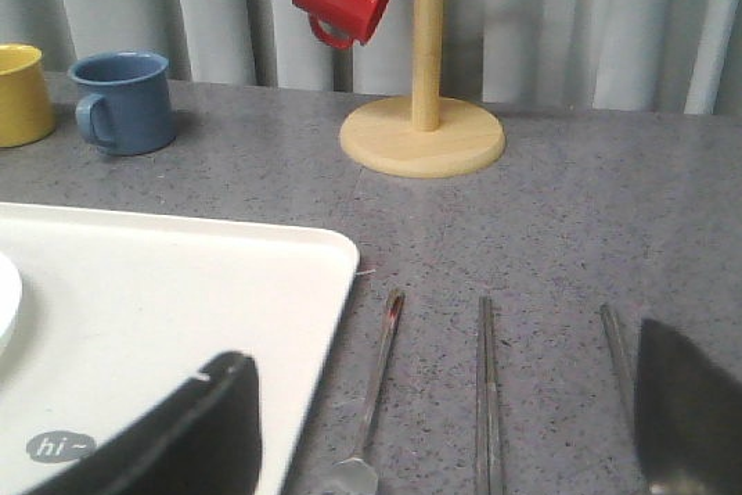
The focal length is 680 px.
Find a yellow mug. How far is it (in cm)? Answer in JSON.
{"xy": [25, 107], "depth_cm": 58.1}
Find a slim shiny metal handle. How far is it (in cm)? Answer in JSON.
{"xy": [395, 300], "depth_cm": 42.3}
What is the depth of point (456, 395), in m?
0.360
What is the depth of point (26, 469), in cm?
31.2
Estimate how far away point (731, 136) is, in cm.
64.3
